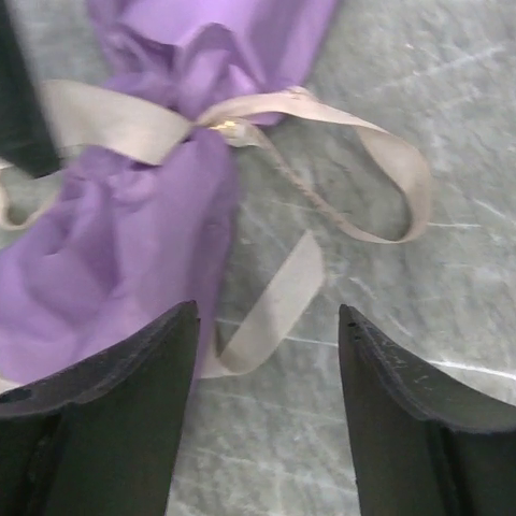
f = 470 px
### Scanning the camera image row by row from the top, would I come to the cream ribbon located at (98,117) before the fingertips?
Yes

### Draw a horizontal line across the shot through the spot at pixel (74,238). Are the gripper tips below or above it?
Below

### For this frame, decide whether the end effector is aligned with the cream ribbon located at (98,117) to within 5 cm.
No

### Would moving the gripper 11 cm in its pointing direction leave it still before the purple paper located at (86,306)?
No

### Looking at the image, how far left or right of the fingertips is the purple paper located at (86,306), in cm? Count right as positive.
-9.4

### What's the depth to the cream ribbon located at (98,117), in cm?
19.5

